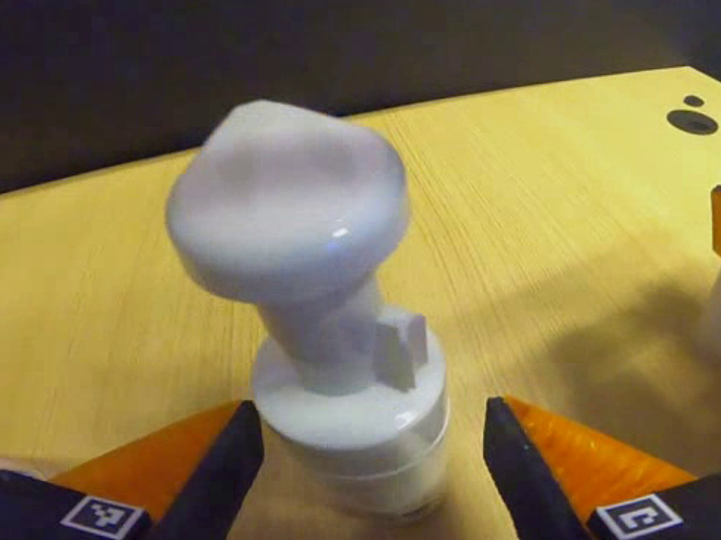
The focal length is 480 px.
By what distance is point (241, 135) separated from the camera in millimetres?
72

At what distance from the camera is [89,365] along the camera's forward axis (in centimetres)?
25.8

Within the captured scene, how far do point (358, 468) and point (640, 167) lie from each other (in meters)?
0.344

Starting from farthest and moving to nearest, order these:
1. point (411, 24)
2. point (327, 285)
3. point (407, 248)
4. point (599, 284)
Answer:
point (411, 24)
point (407, 248)
point (599, 284)
point (327, 285)

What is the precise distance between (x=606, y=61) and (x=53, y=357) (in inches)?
23.27

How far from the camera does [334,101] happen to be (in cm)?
41.3

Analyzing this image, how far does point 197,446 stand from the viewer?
117mm

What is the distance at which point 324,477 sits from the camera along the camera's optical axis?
0.116 m

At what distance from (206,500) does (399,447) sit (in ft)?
0.157

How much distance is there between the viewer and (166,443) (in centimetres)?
11.6

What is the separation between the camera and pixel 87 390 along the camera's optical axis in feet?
0.805

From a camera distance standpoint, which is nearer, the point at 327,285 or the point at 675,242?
the point at 327,285

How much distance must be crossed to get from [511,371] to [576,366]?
0.111ft

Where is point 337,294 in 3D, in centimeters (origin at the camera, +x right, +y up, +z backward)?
(-0.3, -0.4, -7.1)

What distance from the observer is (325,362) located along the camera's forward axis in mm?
86

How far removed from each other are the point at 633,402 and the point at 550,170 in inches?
8.43

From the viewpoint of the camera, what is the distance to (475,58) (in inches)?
15.63

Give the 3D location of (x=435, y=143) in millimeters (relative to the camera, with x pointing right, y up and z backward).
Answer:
(62, 118, -382)

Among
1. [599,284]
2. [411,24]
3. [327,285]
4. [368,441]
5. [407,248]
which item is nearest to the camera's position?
[327,285]

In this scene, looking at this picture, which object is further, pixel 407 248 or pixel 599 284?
pixel 407 248

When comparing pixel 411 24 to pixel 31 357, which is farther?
pixel 411 24

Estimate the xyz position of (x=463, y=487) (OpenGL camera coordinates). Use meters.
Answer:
(0.042, -0.110, -0.186)

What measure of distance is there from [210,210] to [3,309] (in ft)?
1.160
